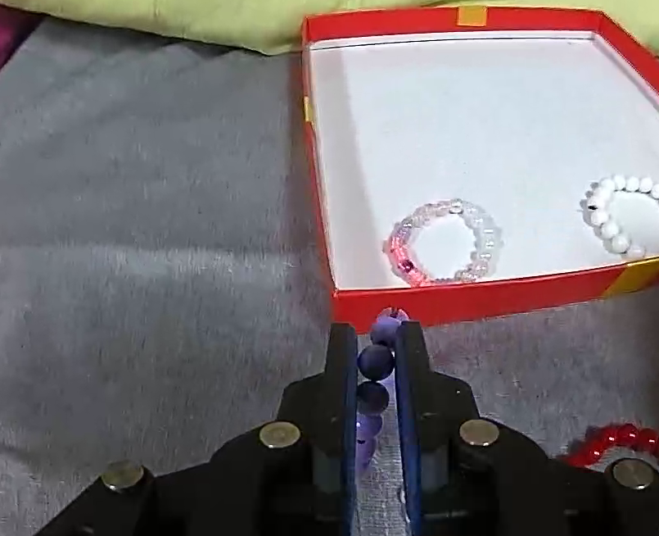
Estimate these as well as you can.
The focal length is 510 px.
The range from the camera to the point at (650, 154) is 10.7 inches.
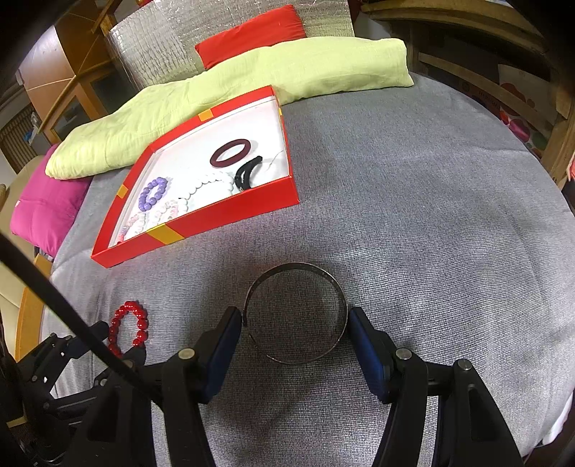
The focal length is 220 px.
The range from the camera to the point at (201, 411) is 4.3 inches.
